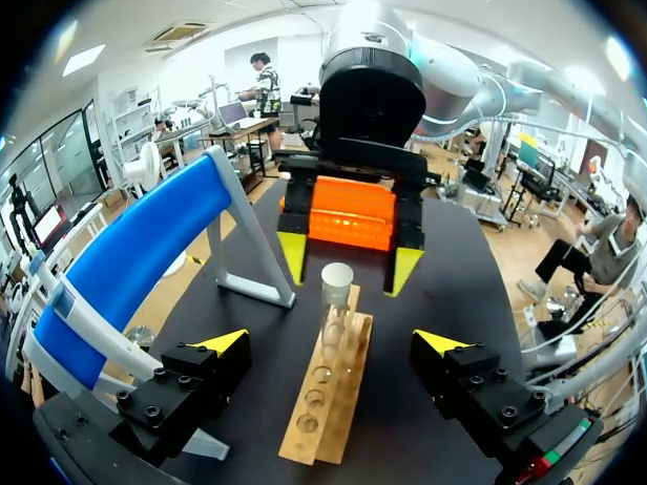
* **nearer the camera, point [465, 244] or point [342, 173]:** point [342, 173]
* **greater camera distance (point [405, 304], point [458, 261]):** point [458, 261]
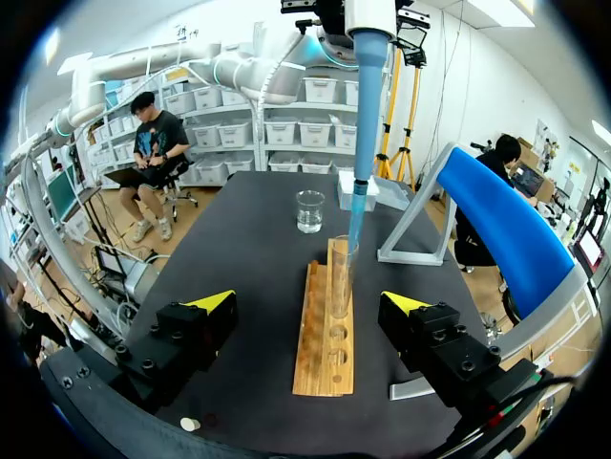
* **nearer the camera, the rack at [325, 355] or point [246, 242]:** the rack at [325, 355]
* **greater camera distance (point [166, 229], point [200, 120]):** point [200, 120]
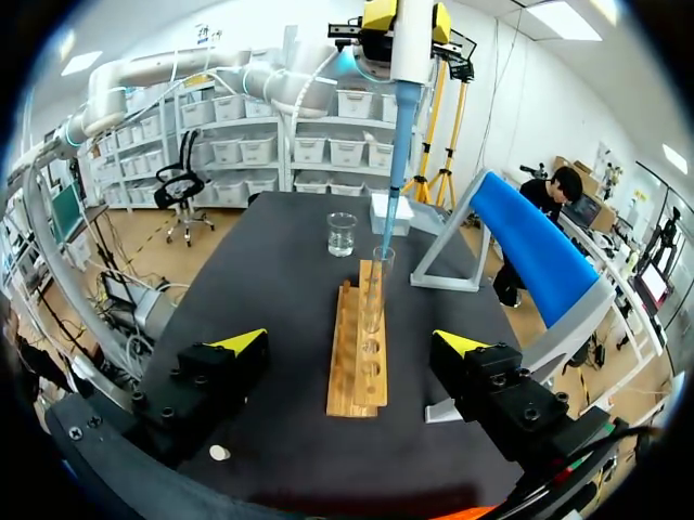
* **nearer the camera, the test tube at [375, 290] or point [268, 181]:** the test tube at [375, 290]
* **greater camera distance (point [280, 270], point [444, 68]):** point [444, 68]
